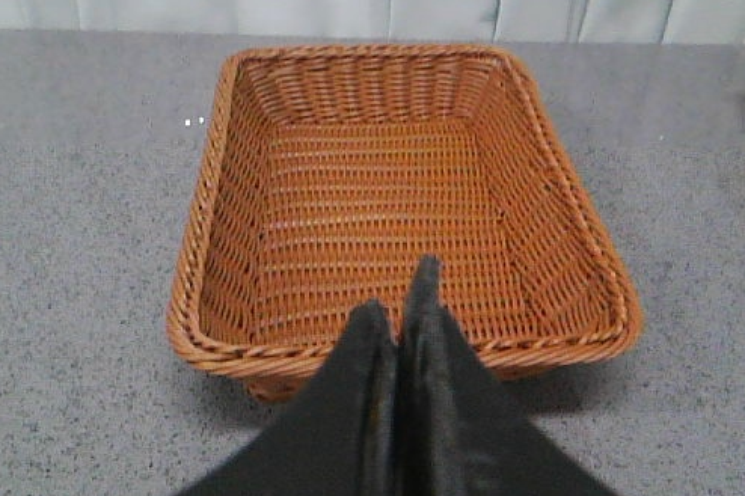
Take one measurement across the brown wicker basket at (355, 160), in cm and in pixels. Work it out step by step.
Actual size ~ 24.3 cm
Opposite edges: (185, 232), (585, 194)
Apparent size = sqrt((585 - 185)**2 + (232 - 194)**2) = 402 px
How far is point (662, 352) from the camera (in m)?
0.455
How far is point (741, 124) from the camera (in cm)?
68.4
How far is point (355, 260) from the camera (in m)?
0.487
